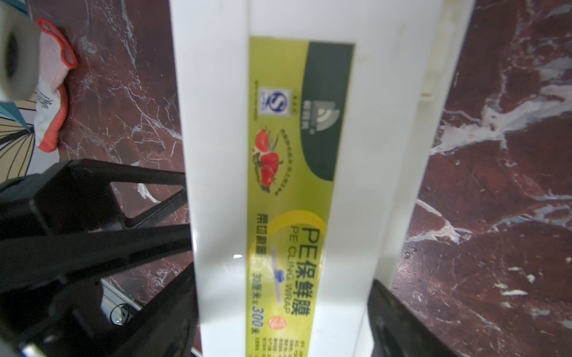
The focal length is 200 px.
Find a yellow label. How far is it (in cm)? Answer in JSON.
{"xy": [288, 185], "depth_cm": 7.3}
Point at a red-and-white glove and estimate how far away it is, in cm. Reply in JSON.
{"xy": [52, 101], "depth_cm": 30.0}
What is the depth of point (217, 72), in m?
0.063
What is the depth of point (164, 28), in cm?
20.1
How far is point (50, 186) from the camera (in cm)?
10.7
